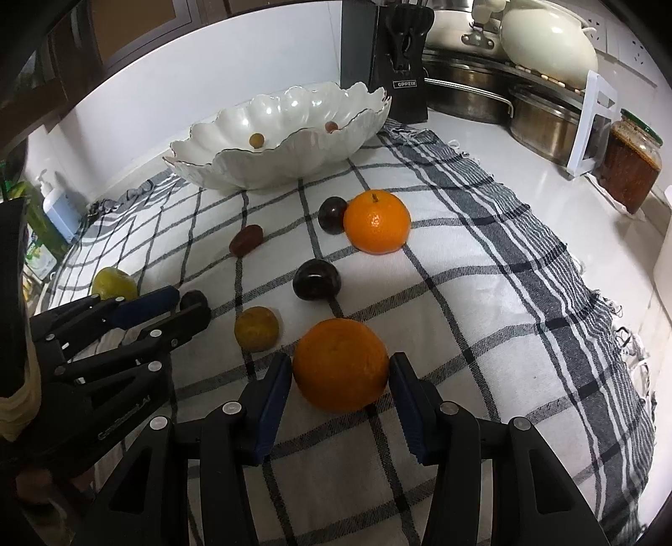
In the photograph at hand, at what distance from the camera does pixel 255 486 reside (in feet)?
0.33

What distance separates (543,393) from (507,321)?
52 mm

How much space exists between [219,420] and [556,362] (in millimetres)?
176

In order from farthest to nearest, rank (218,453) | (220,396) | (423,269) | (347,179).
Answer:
(347,179) > (423,269) > (220,396) > (218,453)

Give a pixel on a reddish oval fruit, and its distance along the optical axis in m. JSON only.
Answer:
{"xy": [247, 240], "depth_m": 0.192}

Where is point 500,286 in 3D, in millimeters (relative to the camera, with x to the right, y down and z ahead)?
(108, -2, 151)

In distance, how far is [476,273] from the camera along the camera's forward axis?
0.525 feet

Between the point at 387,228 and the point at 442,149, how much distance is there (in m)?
0.19

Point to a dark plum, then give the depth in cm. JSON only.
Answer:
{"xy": [332, 214], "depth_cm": 18.5}

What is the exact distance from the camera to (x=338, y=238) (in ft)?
0.64

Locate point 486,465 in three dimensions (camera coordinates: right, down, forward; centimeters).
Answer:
(7.4, 8.8, 9.2)

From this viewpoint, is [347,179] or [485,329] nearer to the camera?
[485,329]

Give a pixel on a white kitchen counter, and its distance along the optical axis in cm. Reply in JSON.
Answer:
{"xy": [483, 139], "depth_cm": 29.5}

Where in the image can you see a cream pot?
(546,42)

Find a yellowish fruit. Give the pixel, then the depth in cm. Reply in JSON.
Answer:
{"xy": [256, 329], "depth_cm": 13.6}

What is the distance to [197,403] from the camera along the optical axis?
0.425ft

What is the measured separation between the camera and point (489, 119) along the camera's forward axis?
331 millimetres

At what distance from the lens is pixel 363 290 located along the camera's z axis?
0.16 meters

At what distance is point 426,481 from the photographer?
9.3 cm

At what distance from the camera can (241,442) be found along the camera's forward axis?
0.209ft

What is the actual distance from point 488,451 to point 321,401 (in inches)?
2.78

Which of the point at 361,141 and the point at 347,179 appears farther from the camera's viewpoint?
the point at 347,179

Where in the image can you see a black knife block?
(391,63)
